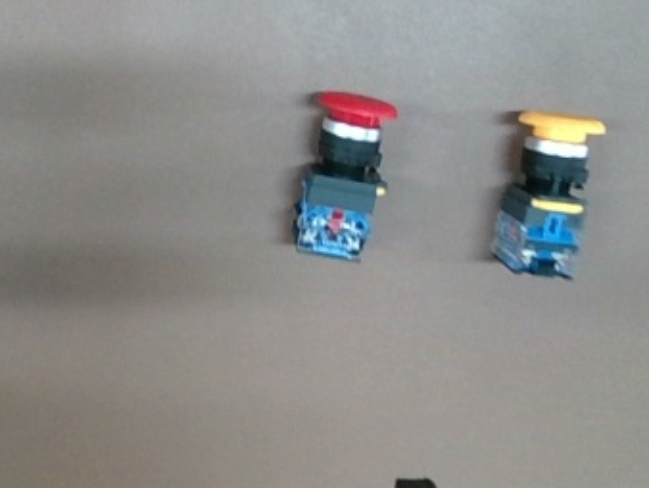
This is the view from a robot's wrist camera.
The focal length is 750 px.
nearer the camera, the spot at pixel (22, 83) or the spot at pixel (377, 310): the spot at pixel (22, 83)
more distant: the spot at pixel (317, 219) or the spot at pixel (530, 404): the spot at pixel (530, 404)
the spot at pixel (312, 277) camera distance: 39.7cm
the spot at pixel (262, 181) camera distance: 38.0cm
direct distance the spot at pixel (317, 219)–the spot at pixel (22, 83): 16.1cm
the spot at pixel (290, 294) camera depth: 39.8cm
